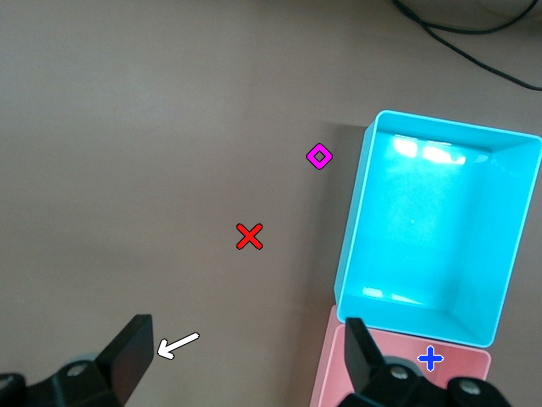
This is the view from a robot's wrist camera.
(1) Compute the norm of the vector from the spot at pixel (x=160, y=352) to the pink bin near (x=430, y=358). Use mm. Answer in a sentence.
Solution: In the real scene, the spot at pixel (x=160, y=352) and the pink bin near (x=430, y=358) are separated by 505 mm, point to point.
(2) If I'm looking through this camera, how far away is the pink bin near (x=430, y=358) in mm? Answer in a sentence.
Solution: The estimated depth of the pink bin near (x=430, y=358) from the camera is 600 mm.
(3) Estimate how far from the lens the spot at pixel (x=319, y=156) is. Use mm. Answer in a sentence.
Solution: The spot at pixel (x=319, y=156) has a depth from the camera of 569 mm.
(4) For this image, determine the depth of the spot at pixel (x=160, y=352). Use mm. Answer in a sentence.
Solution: From the lens, the spot at pixel (x=160, y=352) is about 618 mm away.
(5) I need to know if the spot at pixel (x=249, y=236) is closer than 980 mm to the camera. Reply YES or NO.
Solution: YES
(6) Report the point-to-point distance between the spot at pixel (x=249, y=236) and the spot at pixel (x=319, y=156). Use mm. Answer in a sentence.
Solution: The spot at pixel (x=249, y=236) and the spot at pixel (x=319, y=156) are 187 mm apart.
